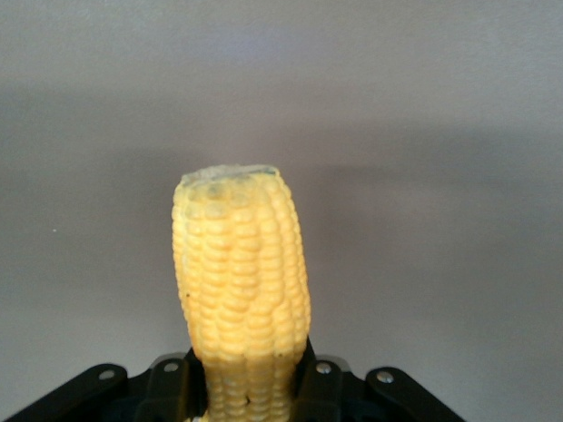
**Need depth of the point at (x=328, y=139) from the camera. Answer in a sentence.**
The camera is 19.0 cm from the point at (x=328, y=139).

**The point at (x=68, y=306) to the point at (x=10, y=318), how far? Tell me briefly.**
~4.5 cm

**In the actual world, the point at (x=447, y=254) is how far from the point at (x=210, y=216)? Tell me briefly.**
About 16.7 cm.

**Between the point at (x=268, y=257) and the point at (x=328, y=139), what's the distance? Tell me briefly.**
~10.2 cm

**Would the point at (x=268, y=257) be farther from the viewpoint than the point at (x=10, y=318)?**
no

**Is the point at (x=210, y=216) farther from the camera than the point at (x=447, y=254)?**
no

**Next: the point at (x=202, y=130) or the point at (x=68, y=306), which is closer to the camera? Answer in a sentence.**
The point at (x=202, y=130) sits closer.

